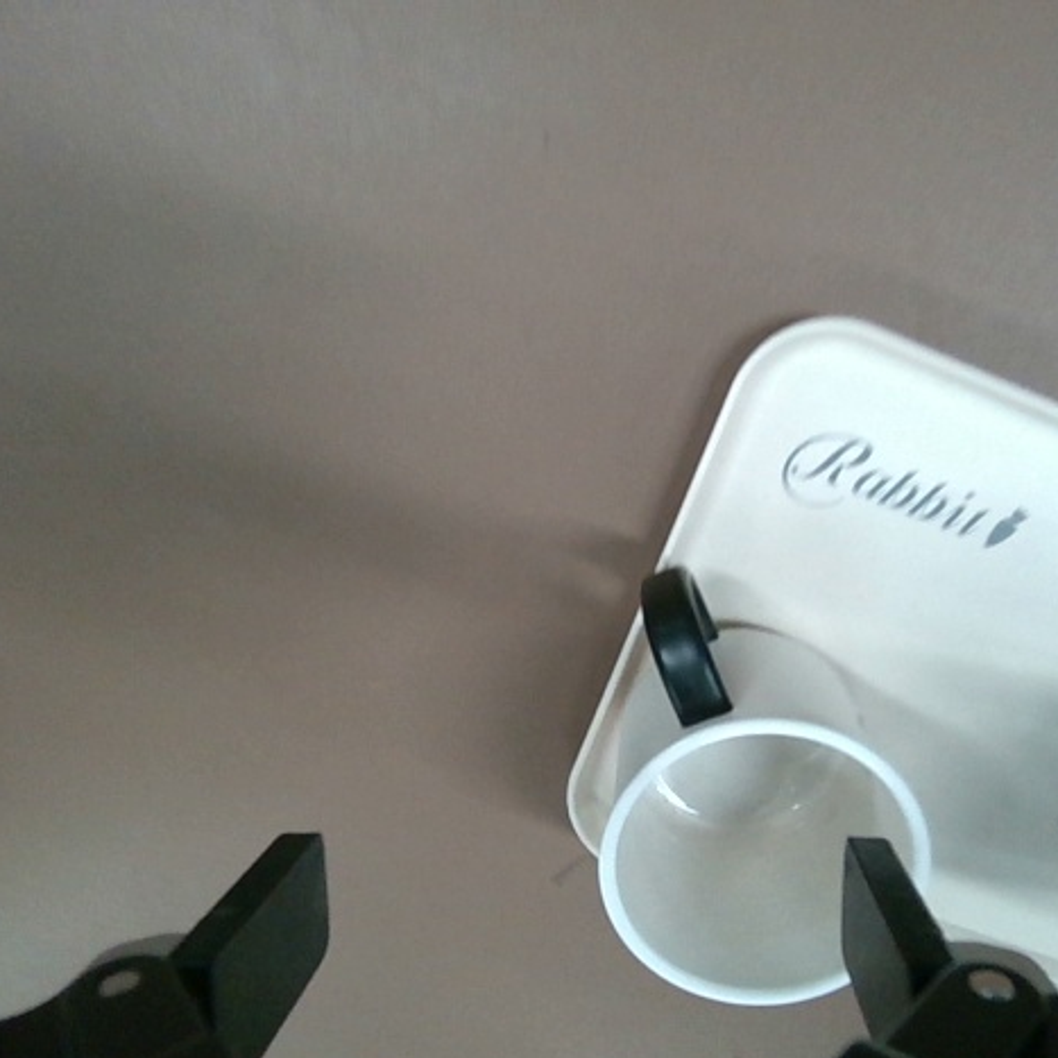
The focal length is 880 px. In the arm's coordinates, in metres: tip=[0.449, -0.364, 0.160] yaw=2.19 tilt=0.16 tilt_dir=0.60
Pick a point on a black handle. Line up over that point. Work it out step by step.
Black handle: pixel (680, 624)
Going straight down, the gripper lands at: (612, 610)
Error right in the image ≈ 0.022 m
Error up in the image ≈ 0.019 m
Image right, in the arm's axes = (cos(yaw), sin(yaw)) = (cos(2.19), sin(2.19)) = (-0.580, 0.814)
Image up, in the arm's axes = (-sin(yaw), cos(yaw)) = (-0.814, -0.580)
Move = error right × image right + error up × image up = 0.022 × (-0.580, 0.814) + 0.019 × (-0.814, -0.580) = (-0.028, 0.007) m
Goal = tip + move = (0.449, -0.364) + (-0.028, 0.007) = (0.421, -0.357) m
Distance to move = √((-0.028)² + 0.007²) = 0.029 m
Already lined up (within 0.02 m)? 0.029 ≥ 0.02, so no
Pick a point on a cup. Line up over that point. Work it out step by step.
Cup: pixel (739, 805)
Going straight down, the gripper lands at: (612, 610)
Error right in the image ≈ 0.048 m
Error up in the image ≈ -0.078 m
Image right, in the arm's axes = (cos(yaw), sin(yaw)) = (cos(2.19), sin(2.19)) = (-0.580, 0.814)
Image up, in the arm's axes = (-sin(yaw), cos(yaw)) = (-0.814, -0.580)
Move = error right × image right + error up × image up = 0.048 × (-0.580, 0.814) + (-0.078) × (-0.814, -0.580) = (0.036, 0.084) m
Goal = tip + move = (0.449, -0.364) + (0.036, 0.084) = (0.485, -0.280) m
Distance to move = √(0.036² + 0.084²) = 0.091 m
Already lined up (within 0.02 m)? 0.091 ≥ 0.02, so no
